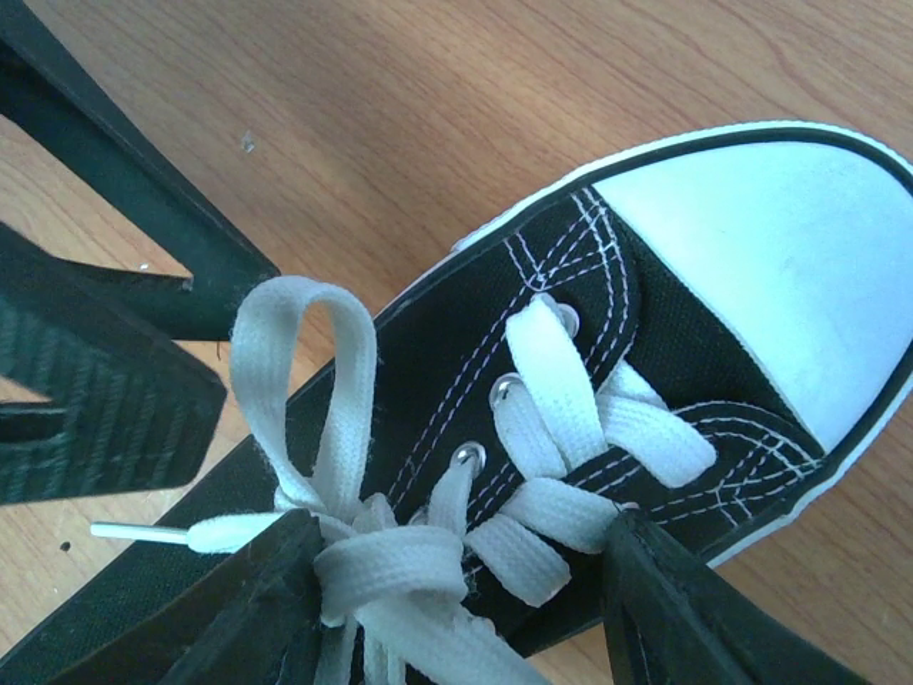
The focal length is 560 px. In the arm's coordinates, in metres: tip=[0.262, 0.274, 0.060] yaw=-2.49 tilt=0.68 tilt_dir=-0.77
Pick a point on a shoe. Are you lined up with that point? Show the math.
Shoe: pixel (674, 338)
Going straight down, the gripper lands at: (463, 539)
Error right in the image ~ 0.039 m
Error up in the image ~ 0.036 m
Image right, in the arm's axes = (cos(yaw), sin(yaw)) = (cos(-2.49), sin(-2.49)) = (-0.795, -0.606)
Image up, in the arm's axes = (-sin(yaw), cos(yaw)) = (0.606, -0.795)
Move = error right * image right + error up * image up = 0.039 * (-0.795, -0.606) + 0.036 * (0.606, -0.795) = (-0.009, -0.052) m
New position = tip + move = (0.262, 0.274) + (-0.009, -0.052) = (0.253, 0.222) m
Distance to move = sqrt((-0.009)**2 + (-0.052)**2) = 0.053 m
Lined up (within 0.02 m)? 0.053 >= 0.02, so no
